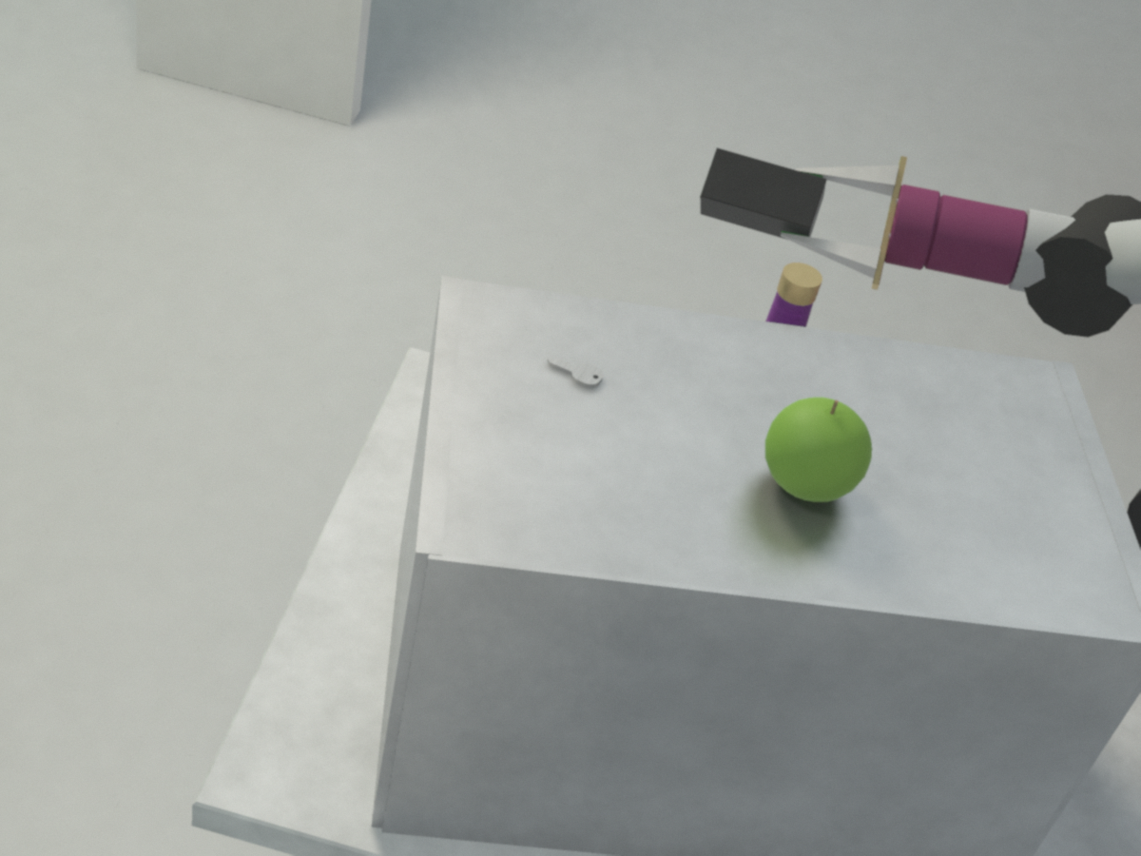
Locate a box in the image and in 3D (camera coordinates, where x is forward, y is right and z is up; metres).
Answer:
(761,195), at (1.457, 0.173, 0.211)

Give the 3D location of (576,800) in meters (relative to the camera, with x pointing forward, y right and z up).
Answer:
(1.097, 0.004, -0.254)

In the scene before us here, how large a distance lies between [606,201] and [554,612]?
232.2cm

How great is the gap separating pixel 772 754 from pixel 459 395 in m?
0.315

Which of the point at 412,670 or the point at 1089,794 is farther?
the point at 1089,794

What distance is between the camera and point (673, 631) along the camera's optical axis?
97.9 cm

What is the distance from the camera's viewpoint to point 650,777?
108.0cm

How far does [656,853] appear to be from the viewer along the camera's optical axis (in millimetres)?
1141

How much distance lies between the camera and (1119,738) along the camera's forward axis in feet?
4.291

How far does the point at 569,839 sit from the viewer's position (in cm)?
112.9

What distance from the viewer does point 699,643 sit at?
0.987 m

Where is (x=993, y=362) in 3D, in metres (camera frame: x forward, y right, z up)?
(1.175, 0.309, 0.048)

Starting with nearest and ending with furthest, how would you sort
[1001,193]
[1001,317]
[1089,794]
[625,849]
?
[625,849] < [1089,794] < [1001,317] < [1001,193]

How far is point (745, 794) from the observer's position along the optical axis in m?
1.094

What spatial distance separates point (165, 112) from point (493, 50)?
780mm

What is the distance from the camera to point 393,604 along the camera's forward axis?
1277mm

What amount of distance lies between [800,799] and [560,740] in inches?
6.95

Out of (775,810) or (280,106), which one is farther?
(280,106)
